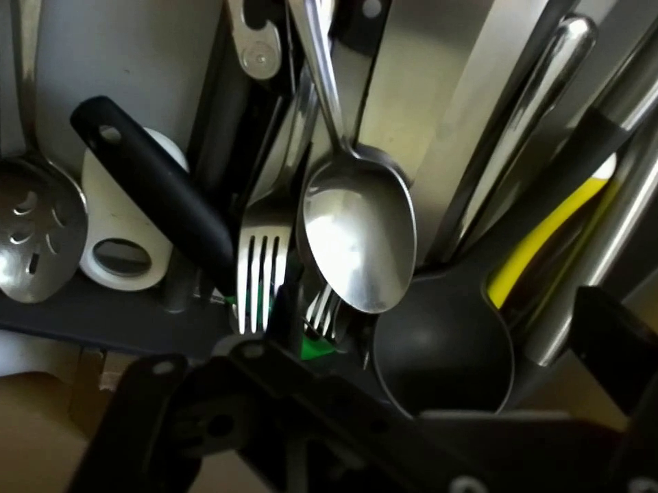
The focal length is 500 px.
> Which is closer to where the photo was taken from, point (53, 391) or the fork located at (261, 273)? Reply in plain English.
The fork located at (261, 273) is the nearer one.
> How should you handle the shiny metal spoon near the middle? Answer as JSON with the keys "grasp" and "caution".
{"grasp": "Pinch it by its thin handle and lift it slowly.", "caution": "It rests among other utensils, so avoid dragging them along, and expect the smooth metal to slip."}
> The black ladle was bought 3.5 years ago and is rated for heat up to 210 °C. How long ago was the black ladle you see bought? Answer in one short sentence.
It was bought 3.5 years ago.
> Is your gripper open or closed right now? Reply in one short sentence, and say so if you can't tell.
I can't tell for sure, because only some of the dark gripper parts show at the bottom of the view.
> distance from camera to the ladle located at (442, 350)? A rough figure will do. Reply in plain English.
Close to 11 inches.
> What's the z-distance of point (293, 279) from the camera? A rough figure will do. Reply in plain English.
Somewhere near 11 inches.
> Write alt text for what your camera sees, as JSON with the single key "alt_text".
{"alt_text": "A jumble of metal and black kitchen utensils seen from above, with dark robot parts along the bottom edge."}
